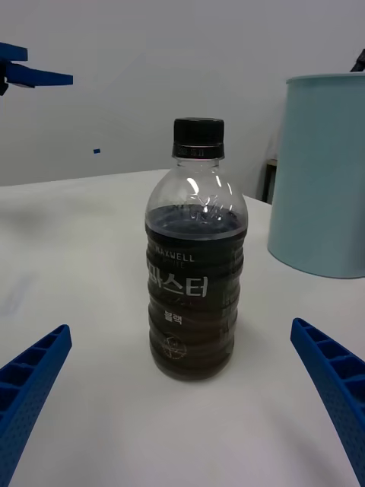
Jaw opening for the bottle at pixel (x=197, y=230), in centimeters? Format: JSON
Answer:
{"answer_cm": 6.0}
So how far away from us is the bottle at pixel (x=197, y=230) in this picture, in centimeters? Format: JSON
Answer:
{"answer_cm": 17.1}
